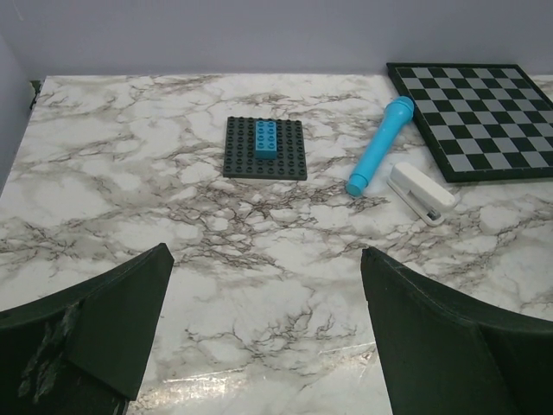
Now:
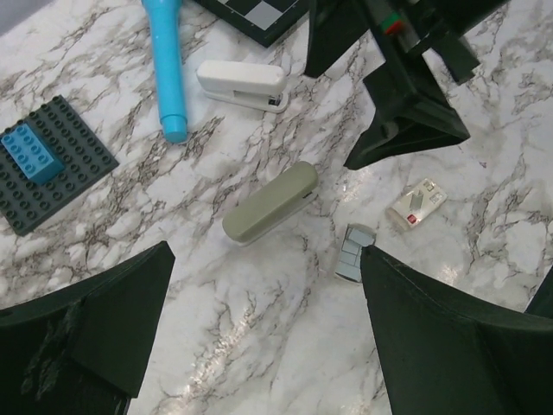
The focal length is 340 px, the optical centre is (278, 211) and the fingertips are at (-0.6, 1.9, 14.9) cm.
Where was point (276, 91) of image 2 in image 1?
[441, 210]
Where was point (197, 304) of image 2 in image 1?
[293, 295]
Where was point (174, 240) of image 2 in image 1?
[307, 247]
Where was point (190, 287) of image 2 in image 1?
[296, 281]
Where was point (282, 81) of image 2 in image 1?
[450, 206]
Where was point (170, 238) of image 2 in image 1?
[304, 244]
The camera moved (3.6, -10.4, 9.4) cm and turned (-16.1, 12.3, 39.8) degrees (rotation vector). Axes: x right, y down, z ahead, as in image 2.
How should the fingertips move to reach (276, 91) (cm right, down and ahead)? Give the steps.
In image 1: (441, 210)
Lens distortion: small
Without the rotation = (441, 210) rotated by (16.1, -12.3, -39.8) degrees = (302, 39)
Parallax in y = 39 - 91 = -52 px
Pixels from centre = 39 - 211 = -172 px
Depth = (focal length × move down - pixels from centre × move ahead) / parallax = (340 × (-10.4) - (-172) × 9.4) / (-52) = (-3536 - (-1616.8)) / (-52) = -1919.2 / (-52) = 36.9 cm
Right of the camera = (x - centre x) × depth / focal length = (276 - 278) × 36.9 / 340 = -0.2 cm
Down from the camera = (y - centre y) × depth / focal length = (91 - 211) × 36.9 / 340 = -13.0 cm
Offset = (right, down, depth) - fingertips = (-0.2, -13.0, 36.9) - (-0.6, 1.9, 14.9) = (0.4, -14.9, 22.0) cm
Between the fingers? no
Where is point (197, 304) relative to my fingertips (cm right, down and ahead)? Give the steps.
In image 1: (293, 295)
Lens distortion: small
Without the rotation = (293, 295) rotated by (16.1, -12.3, -39.8) degrees = (243, 201)
Parallax in y = 201 - 304 = -103 px
Pixels from centre = 201 - 211 = -10 px
Depth = (focal length × move down - pixels from centre × move ahead) / parallax = (340 × (-10.4) - (-10) × 9.4) / (-103) = (-3536 - (-94)) / (-103) = -3442 / (-103) = 33.4 cm
Right of the camera = (x - centre x) × depth / focal length = (197 - 278) × 33.4 / 340 = -8.0 cm
Down from the camera = (y - centre y) × depth / focal length = (304 - 211) × 33.4 / 340 = 9.1 cm
Offset = (right, down, depth) - fingertips = (-8.0, 9.1, 33.4) - (-0.6, 1.9, 14.9) = (-7.4, 7.2, 18.5) cm
Between the fingers? no
